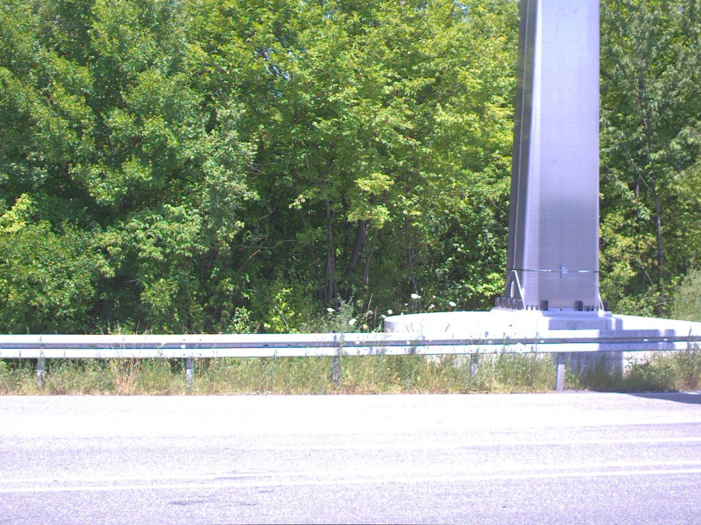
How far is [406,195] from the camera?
24.1 meters

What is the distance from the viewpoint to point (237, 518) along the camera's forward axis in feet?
29.2

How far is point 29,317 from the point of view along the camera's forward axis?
21.6m

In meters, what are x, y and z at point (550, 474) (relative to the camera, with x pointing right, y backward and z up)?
(1.50, -11.30, -1.58)

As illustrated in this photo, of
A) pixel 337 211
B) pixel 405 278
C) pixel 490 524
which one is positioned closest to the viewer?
pixel 490 524

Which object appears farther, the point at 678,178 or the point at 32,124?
the point at 678,178

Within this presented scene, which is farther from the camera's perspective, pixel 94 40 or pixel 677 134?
pixel 677 134

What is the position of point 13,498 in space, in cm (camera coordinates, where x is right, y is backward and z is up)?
(-217, -965, -151)

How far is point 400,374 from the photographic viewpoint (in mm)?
20541

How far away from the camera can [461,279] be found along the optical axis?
30.6 m

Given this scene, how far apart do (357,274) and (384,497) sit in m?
15.5

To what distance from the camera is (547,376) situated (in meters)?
21.2

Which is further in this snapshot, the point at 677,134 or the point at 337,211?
the point at 677,134

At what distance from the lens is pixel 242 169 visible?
69.3ft

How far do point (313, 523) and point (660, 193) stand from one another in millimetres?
21563

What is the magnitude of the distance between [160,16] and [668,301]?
475 inches

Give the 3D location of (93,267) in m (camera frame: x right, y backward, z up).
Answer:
(-3.72, -21.71, -0.07)

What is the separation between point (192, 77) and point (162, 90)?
504mm

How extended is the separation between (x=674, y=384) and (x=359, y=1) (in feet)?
25.8

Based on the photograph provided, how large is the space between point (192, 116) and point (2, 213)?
306cm

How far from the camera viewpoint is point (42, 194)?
74.1 ft

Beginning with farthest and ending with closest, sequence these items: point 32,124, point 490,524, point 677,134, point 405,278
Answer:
point 677,134 → point 405,278 → point 32,124 → point 490,524

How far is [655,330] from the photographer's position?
2343 centimetres
